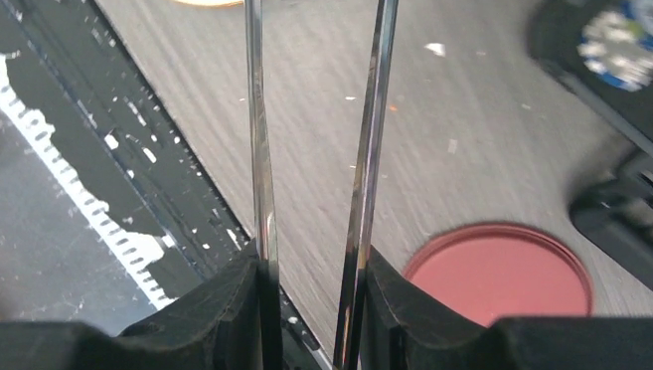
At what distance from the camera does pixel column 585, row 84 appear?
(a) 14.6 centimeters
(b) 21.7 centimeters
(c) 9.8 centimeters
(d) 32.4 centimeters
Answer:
b
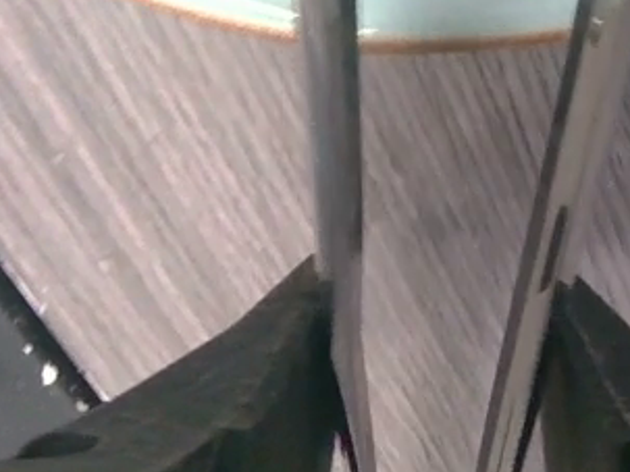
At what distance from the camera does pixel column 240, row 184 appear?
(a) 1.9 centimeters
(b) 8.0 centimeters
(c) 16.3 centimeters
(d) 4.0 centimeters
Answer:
c
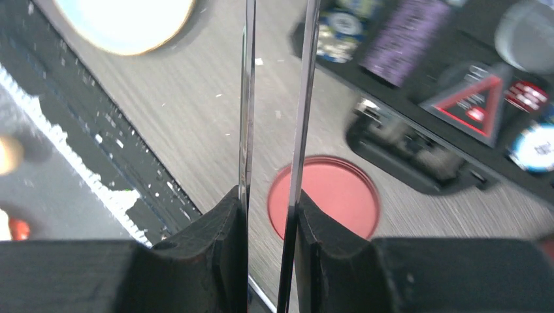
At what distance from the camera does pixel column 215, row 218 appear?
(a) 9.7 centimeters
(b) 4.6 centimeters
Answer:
a
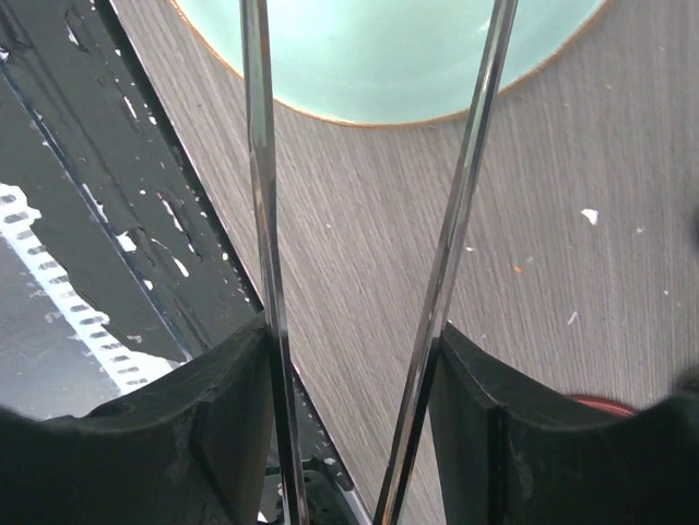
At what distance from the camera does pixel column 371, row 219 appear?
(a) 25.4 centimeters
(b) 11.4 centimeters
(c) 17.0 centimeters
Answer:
a
